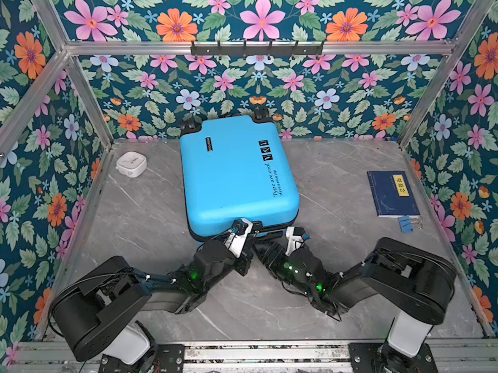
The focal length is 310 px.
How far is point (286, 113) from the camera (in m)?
1.172
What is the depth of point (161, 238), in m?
0.967
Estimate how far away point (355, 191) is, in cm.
107.6
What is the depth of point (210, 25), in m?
0.904
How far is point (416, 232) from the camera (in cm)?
97.7
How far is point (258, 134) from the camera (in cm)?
93.9
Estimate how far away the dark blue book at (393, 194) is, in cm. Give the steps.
Real size ≈ 13.7 cm
Endpoints: (374, 199), (412, 189)
Size in the image = √((412 - 374)² + (199 - 189)²) = 39 px
Depth = focal length × real size / size in the image = 310 × 13.7 / 39 = 108.9 cm
